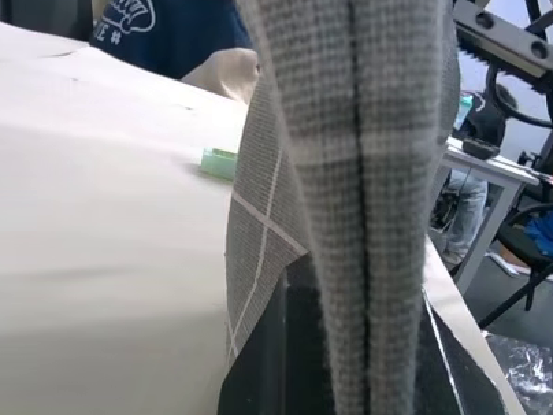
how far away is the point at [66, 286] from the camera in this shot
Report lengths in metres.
0.205 metres
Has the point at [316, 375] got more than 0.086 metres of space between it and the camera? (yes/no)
no
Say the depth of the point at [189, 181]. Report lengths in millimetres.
358 millimetres
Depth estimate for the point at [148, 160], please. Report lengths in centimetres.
36.7 centimetres
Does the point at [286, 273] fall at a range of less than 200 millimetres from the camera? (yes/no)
yes
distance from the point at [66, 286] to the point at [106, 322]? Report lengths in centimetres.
2.6 centimetres
